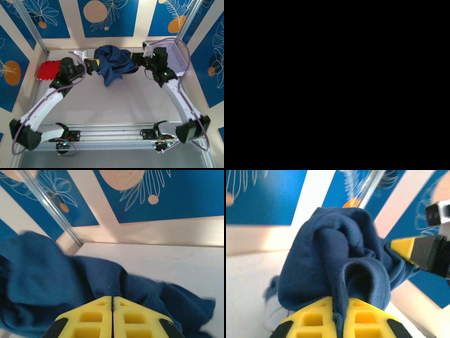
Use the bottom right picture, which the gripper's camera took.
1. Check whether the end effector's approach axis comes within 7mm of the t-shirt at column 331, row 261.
no
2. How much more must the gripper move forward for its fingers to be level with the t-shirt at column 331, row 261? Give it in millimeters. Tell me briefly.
31mm.
